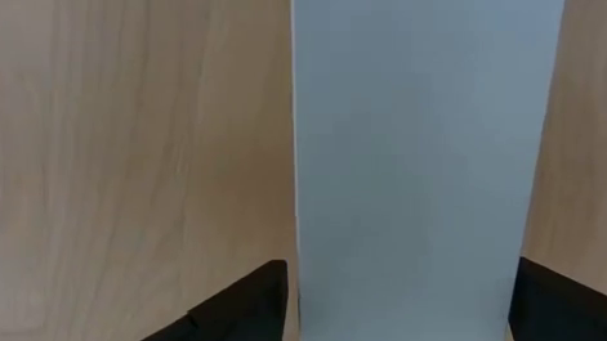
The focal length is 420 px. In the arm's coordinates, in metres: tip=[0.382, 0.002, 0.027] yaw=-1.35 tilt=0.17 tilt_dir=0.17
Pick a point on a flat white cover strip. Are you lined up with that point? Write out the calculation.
Flat white cover strip: at (422, 162)
Going straight down, the gripper lands at: (392, 277)
Error right in the picture ≈ 0.002 m
Error up in the picture ≈ 0.031 m
Picture right, in the arm's axes = (cos(yaw), sin(yaw)) = (cos(-1.35), sin(-1.35)) = (0.219, -0.976)
Picture up, in the arm's axes = (-sin(yaw), cos(yaw)) = (0.976, 0.219)
Move = error right × picture right + error up × picture up = 0.002 × (0.219, -0.976) + 0.031 × (0.976, 0.219) = (0.031, 0.005) m
Goal = tip + move = (0.382, 0.002) + (0.031, 0.005) = (0.413, 0.007) m
Length of the move = √(0.031² + 0.005²) = 0.031 m
Lined up (within 0.02 m)? 0.031 ≥ 0.02, so no
